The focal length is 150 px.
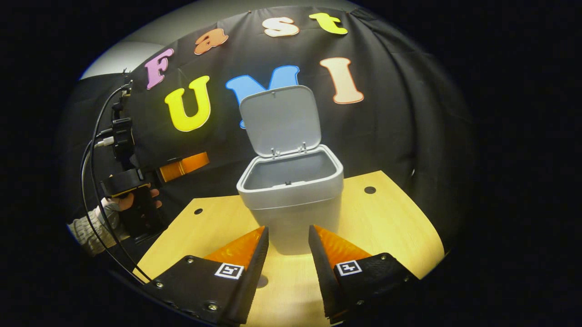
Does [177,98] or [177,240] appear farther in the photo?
[177,98]

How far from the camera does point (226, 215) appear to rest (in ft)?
1.866

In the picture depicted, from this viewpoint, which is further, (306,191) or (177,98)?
(177,98)

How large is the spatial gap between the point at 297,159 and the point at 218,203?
1.680 ft

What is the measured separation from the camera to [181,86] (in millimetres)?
511

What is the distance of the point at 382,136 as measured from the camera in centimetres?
63.9

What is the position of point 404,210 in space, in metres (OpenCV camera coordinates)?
(0.454, 0.184, 0.402)

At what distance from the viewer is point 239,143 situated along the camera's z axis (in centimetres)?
67.2

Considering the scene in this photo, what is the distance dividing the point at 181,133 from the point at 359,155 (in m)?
0.973

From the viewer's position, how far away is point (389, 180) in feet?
2.022

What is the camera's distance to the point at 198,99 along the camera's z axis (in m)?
0.559

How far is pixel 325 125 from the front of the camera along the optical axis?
63.8cm

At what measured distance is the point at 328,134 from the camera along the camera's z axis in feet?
2.157

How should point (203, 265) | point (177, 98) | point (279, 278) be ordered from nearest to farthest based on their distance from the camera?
point (203, 265) < point (279, 278) < point (177, 98)

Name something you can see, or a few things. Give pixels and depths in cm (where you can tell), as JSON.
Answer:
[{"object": "cable", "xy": [96, 190]}, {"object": "grey bin", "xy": [291, 200], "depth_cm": 25.7}, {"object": "table", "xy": [391, 227], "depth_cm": 36.0}]

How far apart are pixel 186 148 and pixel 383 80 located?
1139mm

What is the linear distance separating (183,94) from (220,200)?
27.09 inches

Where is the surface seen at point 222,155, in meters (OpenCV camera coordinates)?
(-0.326, -0.074, 0.696)
